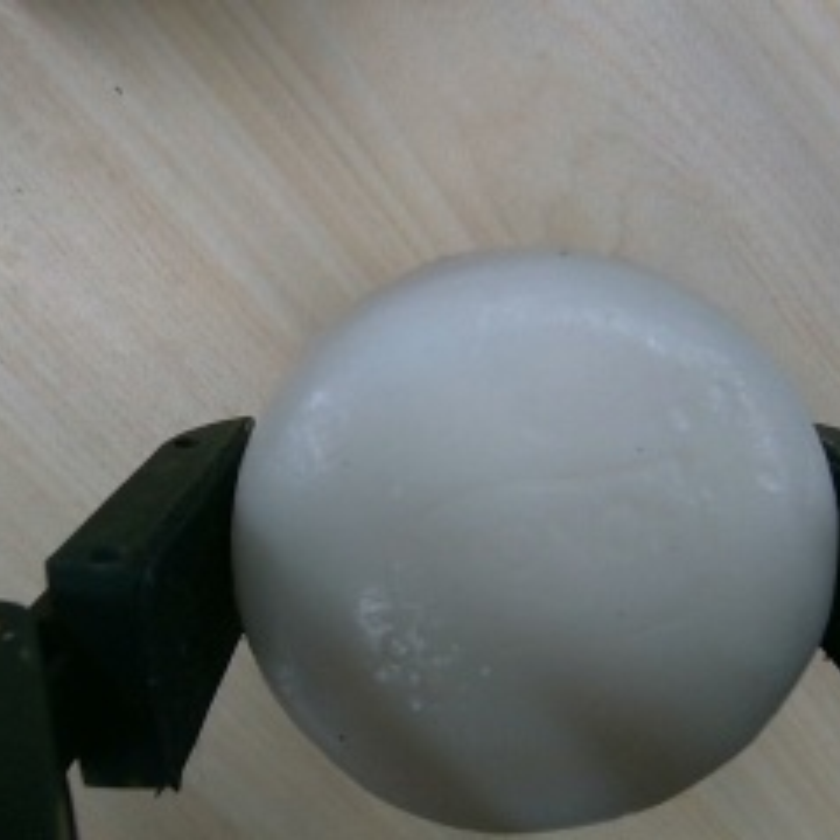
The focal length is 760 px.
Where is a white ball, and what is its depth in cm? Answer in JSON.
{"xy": [537, 516], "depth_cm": 7.2}
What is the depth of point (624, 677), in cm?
7.5
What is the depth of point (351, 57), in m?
0.14
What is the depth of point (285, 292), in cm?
14.7
